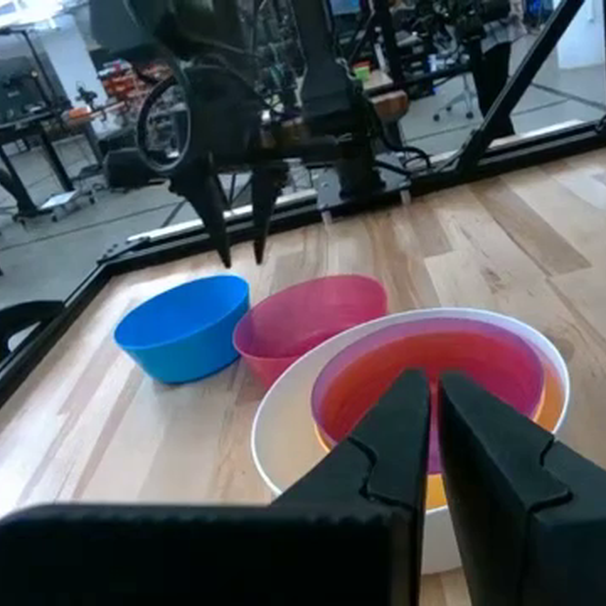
Q: In the direction the gripper is pointing, how far off is the red-pink bowl at 324,305? Answer in m.
A: around 0.359 meters
Q: How far should the hand move laterally to line up with the red-pink bowl at 324,305? Answer in m.
A: 0.064 meters left
